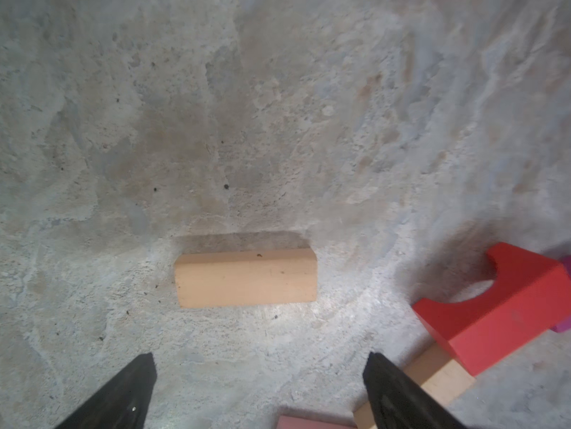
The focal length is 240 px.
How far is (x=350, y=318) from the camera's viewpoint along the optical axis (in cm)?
15.2

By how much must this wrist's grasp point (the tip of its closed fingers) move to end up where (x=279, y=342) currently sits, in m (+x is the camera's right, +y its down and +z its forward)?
(0.007, 0.020, 0.059)

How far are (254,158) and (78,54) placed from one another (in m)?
0.092

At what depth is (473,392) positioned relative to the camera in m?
0.175

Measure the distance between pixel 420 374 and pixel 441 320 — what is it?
45 millimetres

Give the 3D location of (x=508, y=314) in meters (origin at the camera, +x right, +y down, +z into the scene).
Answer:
(0.107, 0.045, 0.126)

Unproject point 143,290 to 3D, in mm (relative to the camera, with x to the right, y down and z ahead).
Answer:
(-85, 42, 131)

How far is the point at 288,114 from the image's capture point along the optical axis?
12.2cm

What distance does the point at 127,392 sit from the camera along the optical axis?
0.065 metres

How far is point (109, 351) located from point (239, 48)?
17.9cm

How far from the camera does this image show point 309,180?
0.131m

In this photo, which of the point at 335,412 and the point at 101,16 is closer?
the point at 101,16

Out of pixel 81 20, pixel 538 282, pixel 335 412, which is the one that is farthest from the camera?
pixel 335 412

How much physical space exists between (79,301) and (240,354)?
0.335ft

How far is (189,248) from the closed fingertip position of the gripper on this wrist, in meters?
0.070

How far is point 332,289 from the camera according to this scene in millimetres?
146

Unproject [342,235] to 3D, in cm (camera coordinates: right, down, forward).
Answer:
(3.1, 1.2, 13.9)

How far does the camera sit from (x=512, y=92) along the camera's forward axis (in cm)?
13.4

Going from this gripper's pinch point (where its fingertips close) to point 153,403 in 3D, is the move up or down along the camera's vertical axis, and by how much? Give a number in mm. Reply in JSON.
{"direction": "down", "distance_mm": 64}

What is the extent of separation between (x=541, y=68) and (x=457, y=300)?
0.387 feet

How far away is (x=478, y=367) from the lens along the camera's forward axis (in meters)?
0.132

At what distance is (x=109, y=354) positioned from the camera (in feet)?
0.449

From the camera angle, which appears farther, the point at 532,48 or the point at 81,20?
the point at 532,48

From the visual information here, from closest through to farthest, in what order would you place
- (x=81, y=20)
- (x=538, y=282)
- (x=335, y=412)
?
(x=81, y=20)
(x=538, y=282)
(x=335, y=412)

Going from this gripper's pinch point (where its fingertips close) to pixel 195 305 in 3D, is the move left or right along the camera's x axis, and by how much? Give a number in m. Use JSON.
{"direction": "left", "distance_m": 0.038}

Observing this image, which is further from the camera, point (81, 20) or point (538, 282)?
point (538, 282)

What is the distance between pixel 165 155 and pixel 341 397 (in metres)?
0.183
